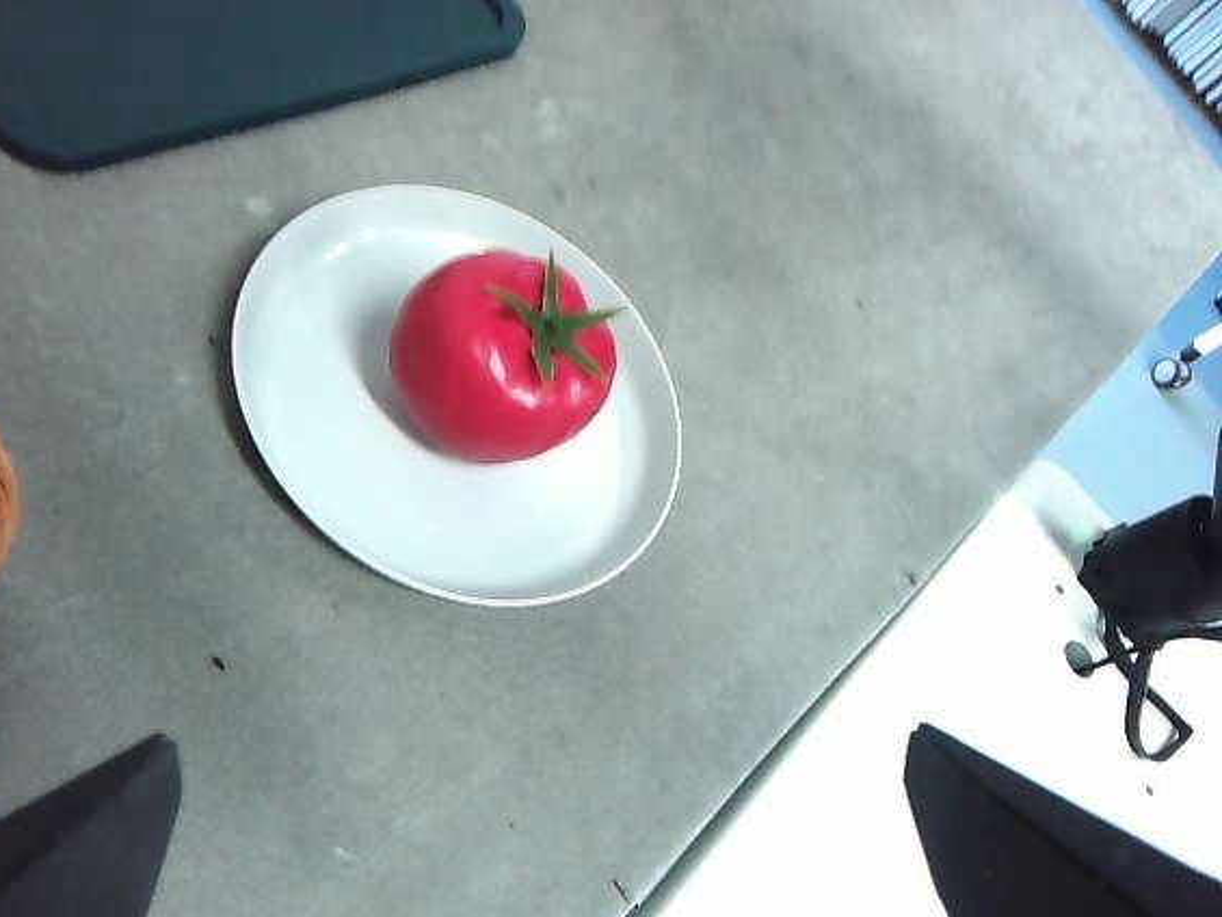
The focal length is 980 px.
Of the glossy red tomato and the dark flat tray, the more remote from the camera is the dark flat tray.
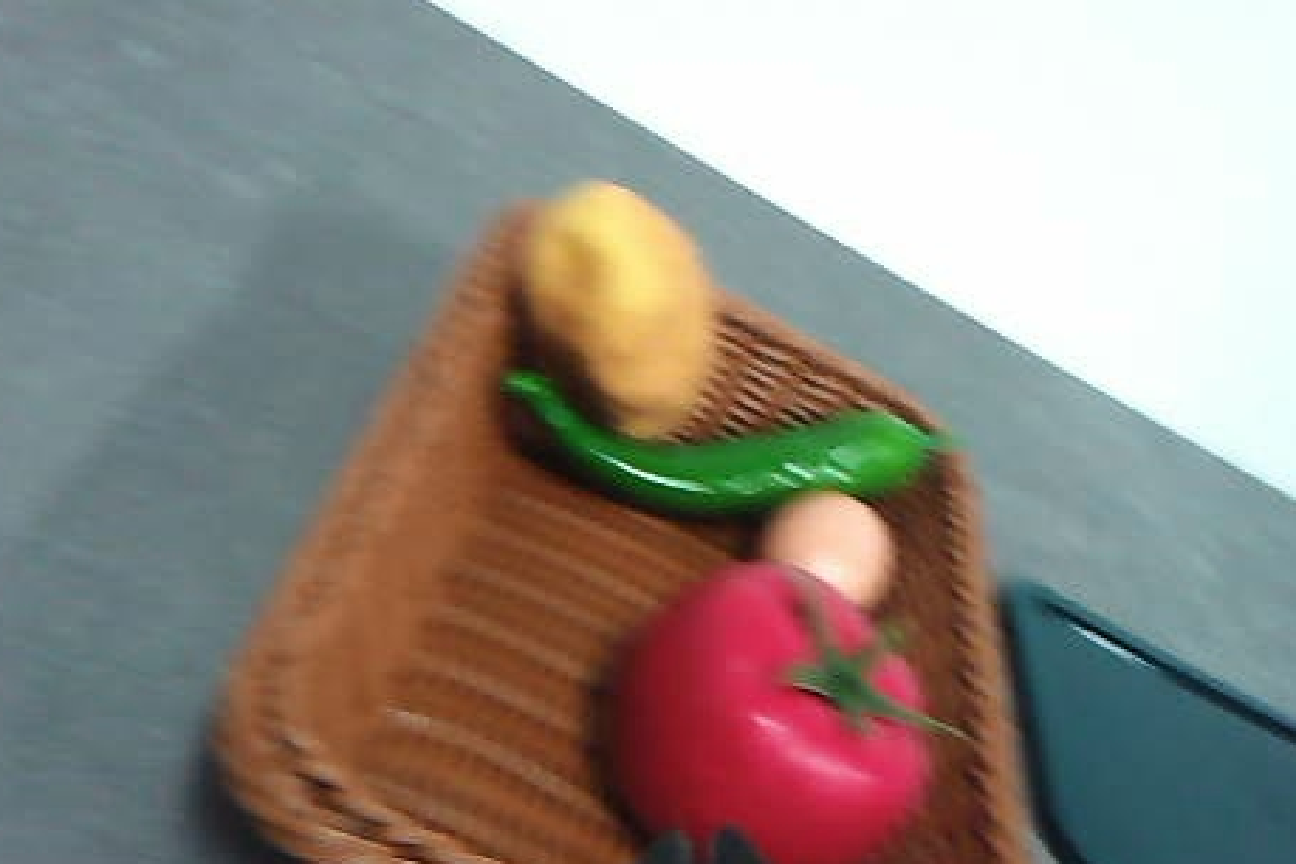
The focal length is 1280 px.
Of the orange-yellow fruit and the tomato, the more remote from the camera is the orange-yellow fruit.
